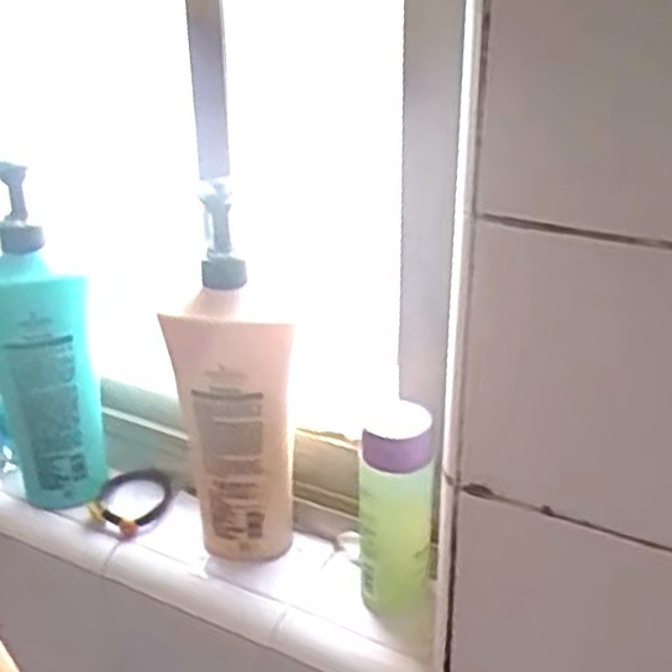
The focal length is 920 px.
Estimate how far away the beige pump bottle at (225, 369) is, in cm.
63.1
